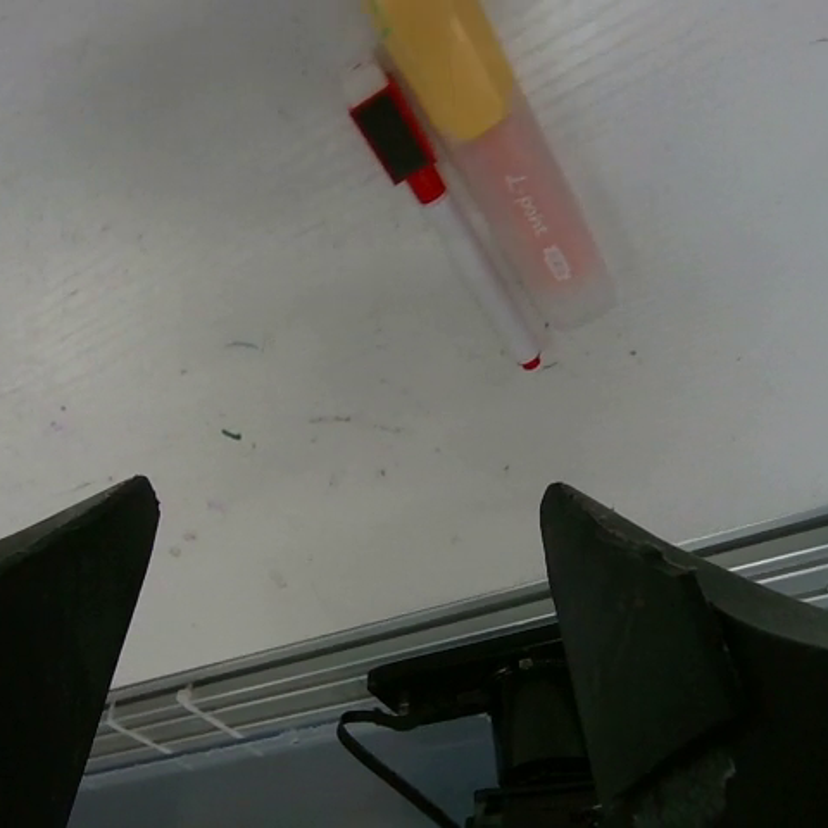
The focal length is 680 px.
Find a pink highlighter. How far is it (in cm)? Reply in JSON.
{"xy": [445, 50], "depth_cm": 16.1}
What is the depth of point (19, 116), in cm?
18.5
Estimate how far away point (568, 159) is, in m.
0.192
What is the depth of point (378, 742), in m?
0.487
